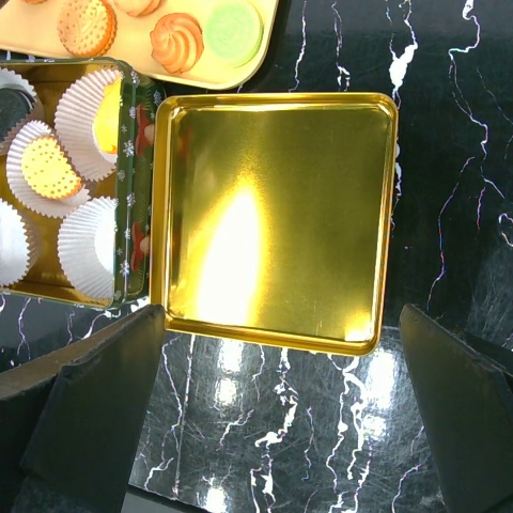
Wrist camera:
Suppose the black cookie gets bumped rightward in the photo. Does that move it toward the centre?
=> yes
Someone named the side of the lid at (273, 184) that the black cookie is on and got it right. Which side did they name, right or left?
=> left
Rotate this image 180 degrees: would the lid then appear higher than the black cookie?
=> yes
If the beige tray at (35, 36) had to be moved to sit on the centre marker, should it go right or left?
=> right
